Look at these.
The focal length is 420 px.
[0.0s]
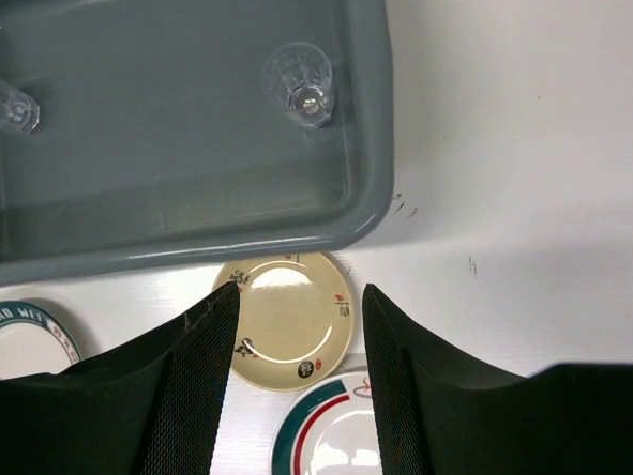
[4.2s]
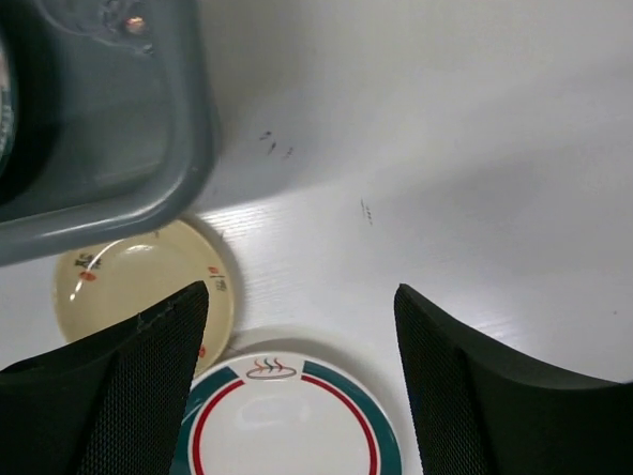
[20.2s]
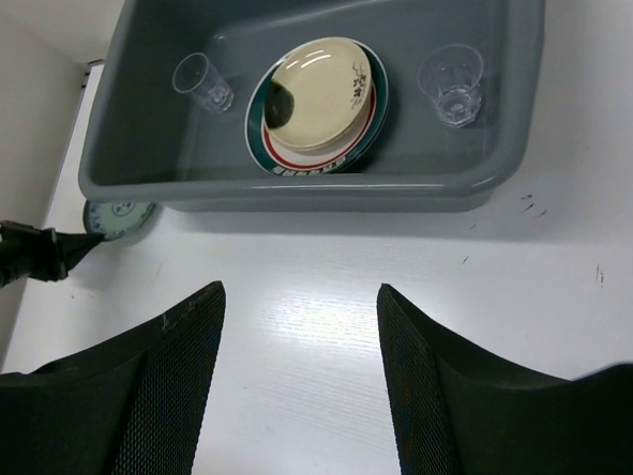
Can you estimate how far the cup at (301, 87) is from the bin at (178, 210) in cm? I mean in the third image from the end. 18.7 centimetres
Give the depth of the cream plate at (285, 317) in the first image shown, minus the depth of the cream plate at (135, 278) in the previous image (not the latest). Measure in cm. 8.3 centimetres
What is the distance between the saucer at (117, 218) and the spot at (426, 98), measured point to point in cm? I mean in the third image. 50.9 centimetres
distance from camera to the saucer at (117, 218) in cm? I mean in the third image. 68.2 centimetres
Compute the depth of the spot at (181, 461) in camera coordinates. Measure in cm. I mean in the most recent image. 10.3 centimetres
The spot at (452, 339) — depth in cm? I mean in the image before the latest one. 9.3 centimetres
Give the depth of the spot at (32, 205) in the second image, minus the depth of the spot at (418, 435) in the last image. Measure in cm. 25.6 centimetres
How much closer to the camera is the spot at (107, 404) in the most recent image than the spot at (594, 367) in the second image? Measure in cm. 27.2 centimetres
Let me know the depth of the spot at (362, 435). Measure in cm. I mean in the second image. 35.1 centimetres
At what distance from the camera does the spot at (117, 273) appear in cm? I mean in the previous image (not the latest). 35.0 centimetres
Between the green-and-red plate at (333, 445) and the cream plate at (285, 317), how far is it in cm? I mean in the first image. 13.6 centimetres
